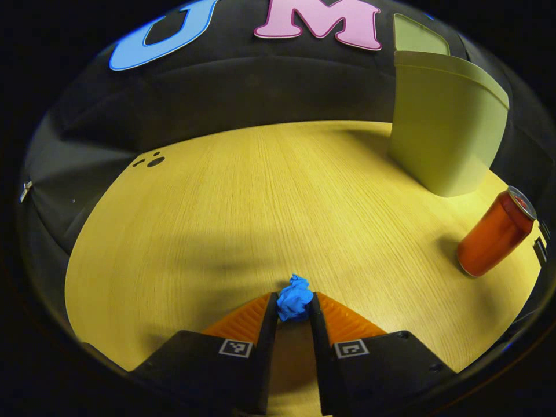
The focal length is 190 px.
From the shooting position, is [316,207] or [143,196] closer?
[316,207]

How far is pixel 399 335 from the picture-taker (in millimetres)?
57

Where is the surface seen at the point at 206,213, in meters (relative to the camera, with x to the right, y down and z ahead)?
(-0.096, 0.007, 0.237)

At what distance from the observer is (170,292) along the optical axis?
151 millimetres

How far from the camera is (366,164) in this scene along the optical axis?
314 mm

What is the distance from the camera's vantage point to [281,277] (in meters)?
0.163

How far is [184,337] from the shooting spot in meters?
0.062

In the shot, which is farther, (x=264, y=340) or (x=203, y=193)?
(x=203, y=193)

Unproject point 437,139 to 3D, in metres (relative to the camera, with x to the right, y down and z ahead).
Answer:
(0.244, -0.125, 0.188)

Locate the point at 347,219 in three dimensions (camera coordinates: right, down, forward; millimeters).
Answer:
(85, 15, 214)

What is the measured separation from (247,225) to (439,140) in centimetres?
31.8

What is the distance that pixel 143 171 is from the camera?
373mm

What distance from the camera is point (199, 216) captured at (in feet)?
0.764

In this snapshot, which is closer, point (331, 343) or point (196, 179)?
point (331, 343)

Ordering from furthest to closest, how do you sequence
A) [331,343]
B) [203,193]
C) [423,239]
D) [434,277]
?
[203,193] > [423,239] > [434,277] > [331,343]

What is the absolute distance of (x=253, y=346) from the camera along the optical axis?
65 mm

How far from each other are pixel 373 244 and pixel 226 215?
0.597ft

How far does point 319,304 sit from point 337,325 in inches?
1.24

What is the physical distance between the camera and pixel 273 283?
0.521 feet

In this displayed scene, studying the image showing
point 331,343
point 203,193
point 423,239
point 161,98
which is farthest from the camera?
point 161,98

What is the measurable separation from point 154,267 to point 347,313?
206 millimetres

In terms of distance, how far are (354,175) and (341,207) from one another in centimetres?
9.3

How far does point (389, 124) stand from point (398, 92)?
1.027ft
